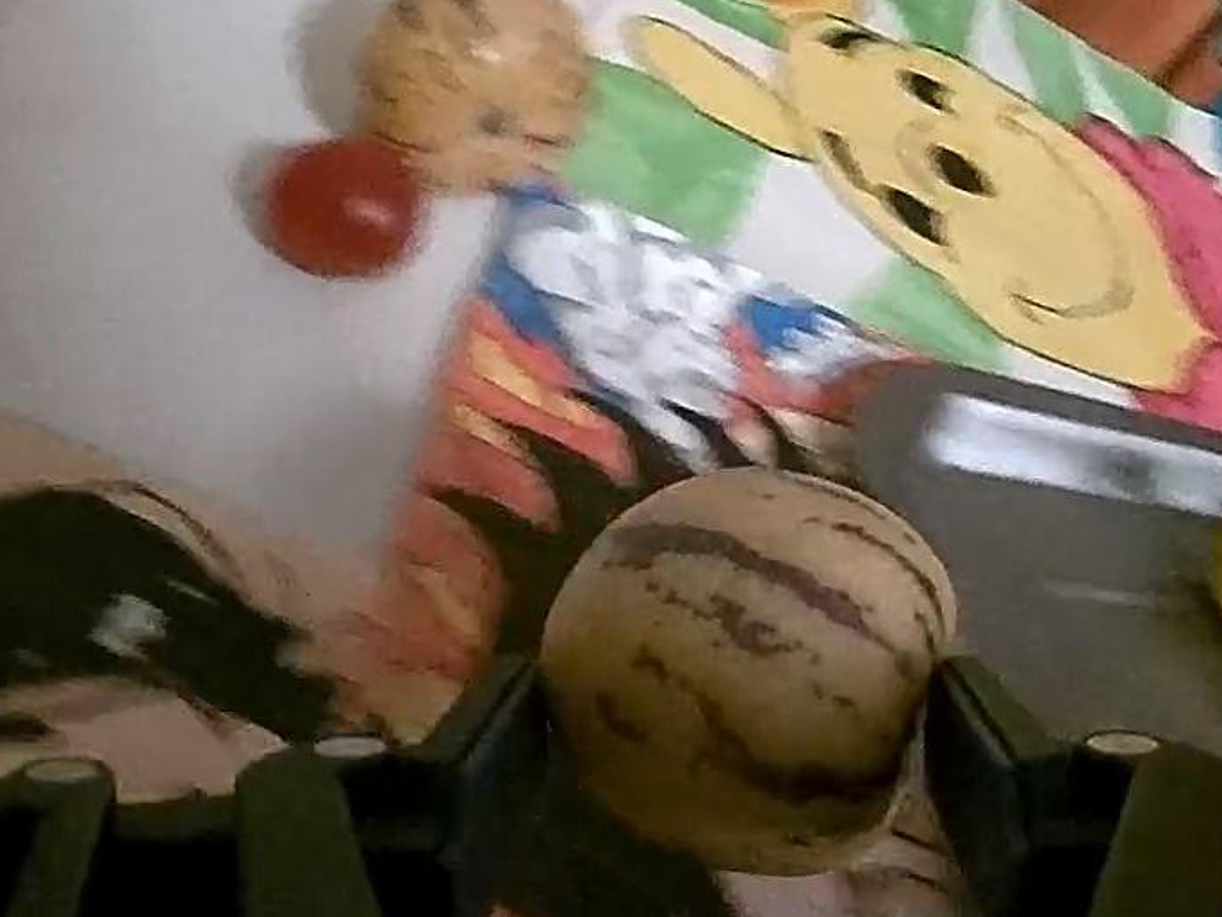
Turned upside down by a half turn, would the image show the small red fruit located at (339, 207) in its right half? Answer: yes
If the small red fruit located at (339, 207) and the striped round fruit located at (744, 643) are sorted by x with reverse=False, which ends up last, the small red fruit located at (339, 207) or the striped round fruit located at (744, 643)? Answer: the striped round fruit
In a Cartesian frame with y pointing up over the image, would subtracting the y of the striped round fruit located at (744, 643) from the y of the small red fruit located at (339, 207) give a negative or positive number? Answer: positive
